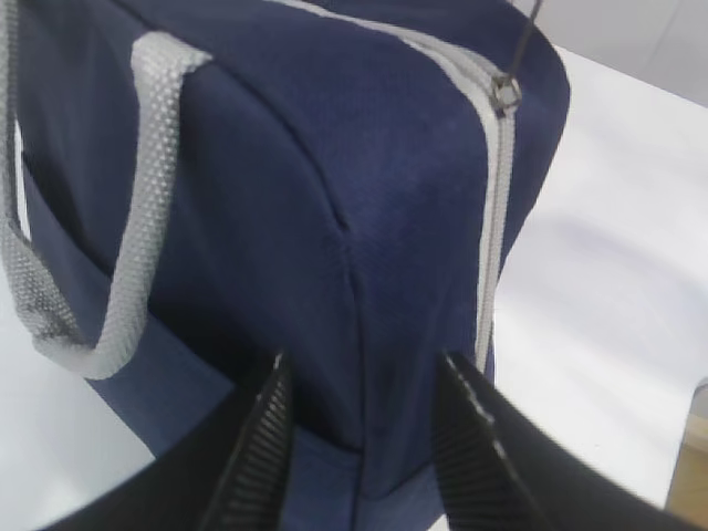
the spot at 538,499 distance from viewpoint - 6.6cm
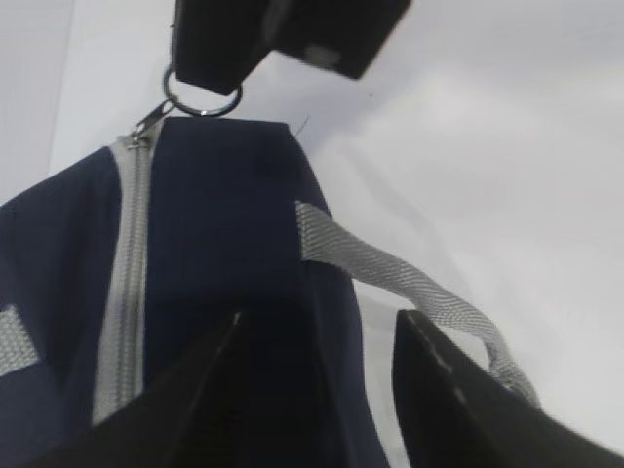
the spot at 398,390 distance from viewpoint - 11.3cm
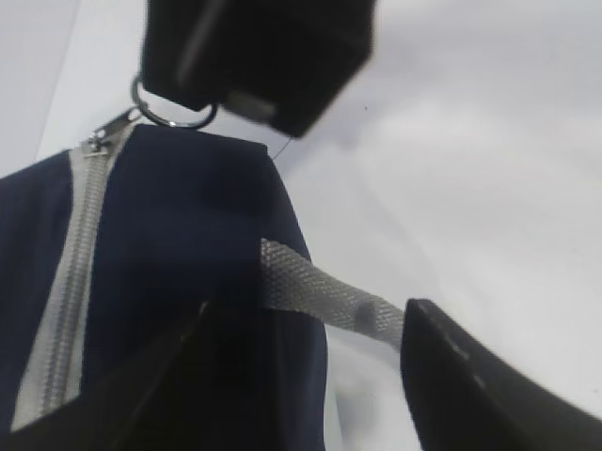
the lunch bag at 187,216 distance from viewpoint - 13.4cm
